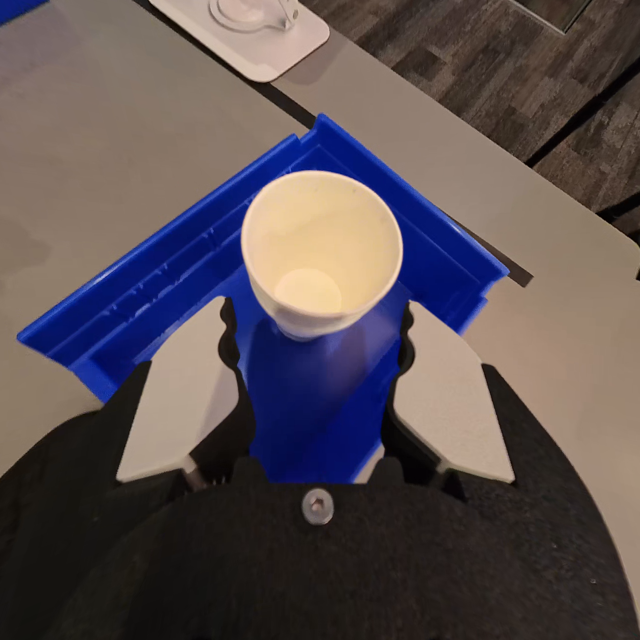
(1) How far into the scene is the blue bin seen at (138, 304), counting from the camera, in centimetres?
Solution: 21.8 cm
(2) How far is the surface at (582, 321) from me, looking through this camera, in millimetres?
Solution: 339 mm
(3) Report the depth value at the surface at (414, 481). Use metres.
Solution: 0.070 m
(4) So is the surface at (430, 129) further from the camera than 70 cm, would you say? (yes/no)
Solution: no
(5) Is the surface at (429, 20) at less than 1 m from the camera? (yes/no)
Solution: no
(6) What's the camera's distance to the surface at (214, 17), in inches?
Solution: 14.8 in
